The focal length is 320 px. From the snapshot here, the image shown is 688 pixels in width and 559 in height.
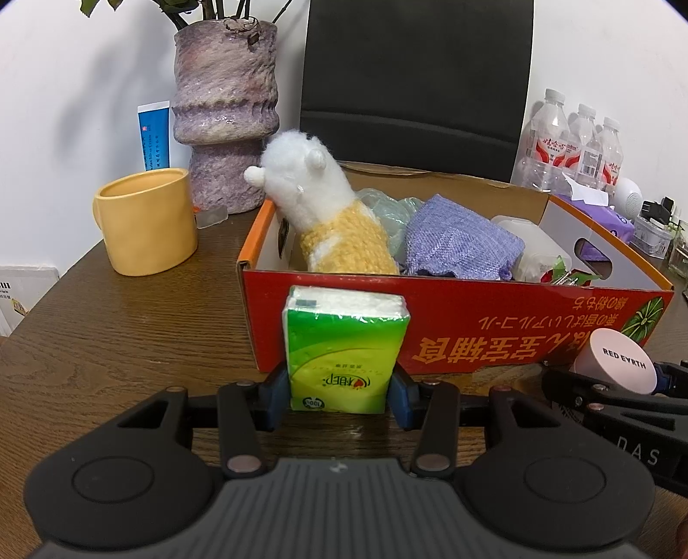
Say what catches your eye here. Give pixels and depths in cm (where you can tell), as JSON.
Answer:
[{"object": "pink round jar", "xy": [615, 366]}, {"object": "purple woven pouch", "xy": [460, 241], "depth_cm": 21.8}, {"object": "purple vase", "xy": [226, 112], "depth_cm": 30.2}, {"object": "red cardboard box", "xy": [495, 326], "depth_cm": 16.0}, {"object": "green tissue pack", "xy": [344, 348], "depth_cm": 12.6}, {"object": "yellow mug", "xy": [144, 219], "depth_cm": 22.9}]

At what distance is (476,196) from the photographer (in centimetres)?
35.3

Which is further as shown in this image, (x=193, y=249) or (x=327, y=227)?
(x=193, y=249)

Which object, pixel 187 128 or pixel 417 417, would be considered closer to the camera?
pixel 417 417

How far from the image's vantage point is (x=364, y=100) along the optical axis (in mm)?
306

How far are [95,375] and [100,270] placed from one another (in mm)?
148

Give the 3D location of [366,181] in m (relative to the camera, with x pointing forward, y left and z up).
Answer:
(0.341, -0.025, 0.107)

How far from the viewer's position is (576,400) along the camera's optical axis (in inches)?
4.96

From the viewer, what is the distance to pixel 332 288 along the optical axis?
138 mm

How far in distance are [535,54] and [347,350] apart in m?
0.543

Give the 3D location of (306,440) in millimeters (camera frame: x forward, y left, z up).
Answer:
(143, 18, -78)

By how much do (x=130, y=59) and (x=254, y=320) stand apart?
1.686ft

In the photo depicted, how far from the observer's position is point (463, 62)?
0.277 metres

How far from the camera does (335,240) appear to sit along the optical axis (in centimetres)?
19.0

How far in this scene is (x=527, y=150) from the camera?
16.84 inches

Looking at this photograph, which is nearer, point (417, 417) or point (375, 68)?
point (417, 417)

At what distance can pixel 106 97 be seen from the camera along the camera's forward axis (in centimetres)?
36.5

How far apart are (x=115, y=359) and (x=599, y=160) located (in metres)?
0.670
